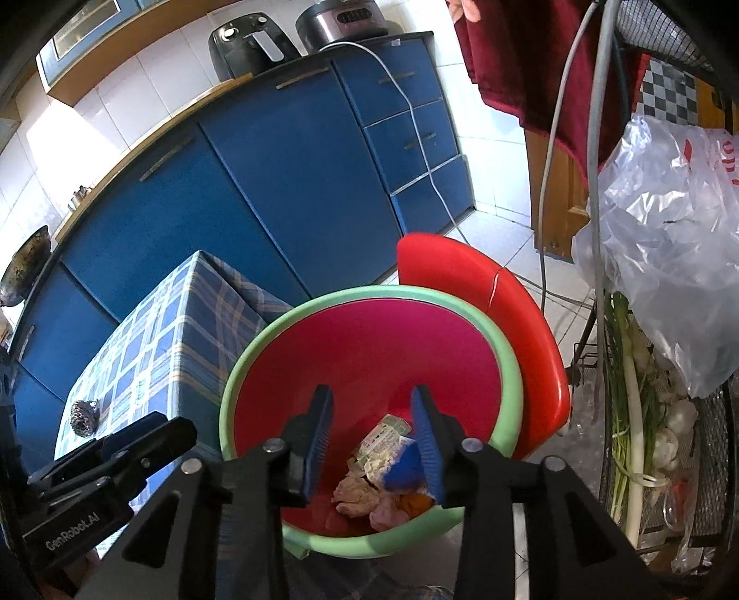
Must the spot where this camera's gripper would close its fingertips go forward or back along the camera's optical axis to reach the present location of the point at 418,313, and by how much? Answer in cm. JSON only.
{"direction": "forward", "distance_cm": 14.9}

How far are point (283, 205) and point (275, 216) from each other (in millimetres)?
37

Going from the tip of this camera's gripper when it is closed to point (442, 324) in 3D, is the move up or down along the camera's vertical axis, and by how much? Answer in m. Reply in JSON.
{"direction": "up", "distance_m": 0.033}

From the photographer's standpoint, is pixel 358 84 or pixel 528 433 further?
pixel 358 84

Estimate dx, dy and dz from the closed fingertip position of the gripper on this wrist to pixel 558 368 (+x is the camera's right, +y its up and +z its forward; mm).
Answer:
(134, 2, 39)

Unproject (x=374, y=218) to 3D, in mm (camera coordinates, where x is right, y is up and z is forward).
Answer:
(13, 325, 861)

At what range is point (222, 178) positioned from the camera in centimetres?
54.4

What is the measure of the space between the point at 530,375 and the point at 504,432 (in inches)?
3.10

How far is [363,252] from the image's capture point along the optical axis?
901mm

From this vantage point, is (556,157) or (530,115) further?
(556,157)

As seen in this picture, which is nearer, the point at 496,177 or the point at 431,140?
the point at 431,140

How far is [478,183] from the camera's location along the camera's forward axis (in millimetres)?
996

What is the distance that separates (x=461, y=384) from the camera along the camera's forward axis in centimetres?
28.7

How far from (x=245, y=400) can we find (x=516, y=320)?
0.832ft

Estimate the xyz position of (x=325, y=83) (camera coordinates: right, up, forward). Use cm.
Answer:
(-11.8, 62.1, 54.4)

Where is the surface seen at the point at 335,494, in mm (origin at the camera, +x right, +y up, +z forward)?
(-46, -230, 322)

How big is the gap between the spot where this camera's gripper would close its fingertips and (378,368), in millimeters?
219

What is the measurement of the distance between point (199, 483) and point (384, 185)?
89.7 cm

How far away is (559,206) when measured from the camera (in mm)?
657

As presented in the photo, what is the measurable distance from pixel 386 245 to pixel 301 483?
932 mm

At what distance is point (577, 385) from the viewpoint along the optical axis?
48.7cm

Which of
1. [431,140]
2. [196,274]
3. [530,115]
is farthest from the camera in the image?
[431,140]

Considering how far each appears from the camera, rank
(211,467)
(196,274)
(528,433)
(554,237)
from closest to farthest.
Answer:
(211,467) → (528,433) → (196,274) → (554,237)

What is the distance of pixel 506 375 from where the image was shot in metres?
0.164

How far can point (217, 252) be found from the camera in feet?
2.047

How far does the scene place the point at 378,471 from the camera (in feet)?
1.079

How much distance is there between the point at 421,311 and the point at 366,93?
0.728 meters
